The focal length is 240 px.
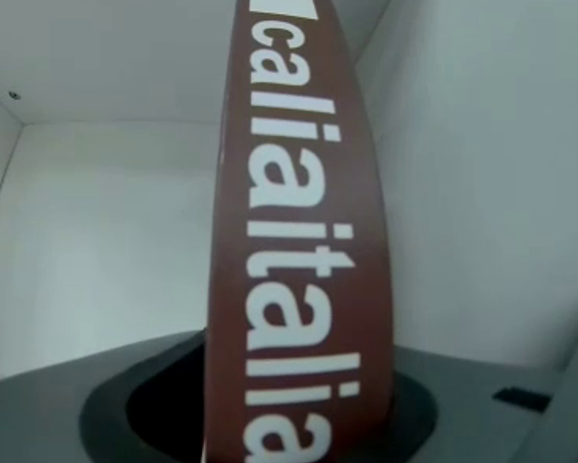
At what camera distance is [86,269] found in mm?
170

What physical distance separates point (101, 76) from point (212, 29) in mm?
111

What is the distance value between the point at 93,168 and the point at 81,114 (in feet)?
0.218

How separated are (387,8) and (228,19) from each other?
0.103 metres

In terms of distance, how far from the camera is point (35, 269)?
15.5 centimetres

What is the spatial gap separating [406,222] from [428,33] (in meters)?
0.095

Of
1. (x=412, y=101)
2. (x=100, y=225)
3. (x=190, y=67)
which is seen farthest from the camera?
(x=100, y=225)

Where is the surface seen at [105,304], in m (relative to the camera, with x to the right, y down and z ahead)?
(-0.159, 0.069, 0.170)

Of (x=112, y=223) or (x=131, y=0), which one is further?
(x=112, y=223)

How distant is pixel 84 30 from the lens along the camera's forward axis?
9.7 cm

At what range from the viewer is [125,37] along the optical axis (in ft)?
0.370

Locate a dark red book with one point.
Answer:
(299, 247)

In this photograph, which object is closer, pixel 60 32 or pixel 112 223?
pixel 60 32

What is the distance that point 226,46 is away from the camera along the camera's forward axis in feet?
0.455

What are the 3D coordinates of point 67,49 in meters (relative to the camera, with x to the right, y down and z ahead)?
(-0.169, -0.141, 0.105)

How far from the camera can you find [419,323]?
0.348 feet

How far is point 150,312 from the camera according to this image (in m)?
0.180

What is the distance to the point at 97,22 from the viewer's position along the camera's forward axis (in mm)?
95
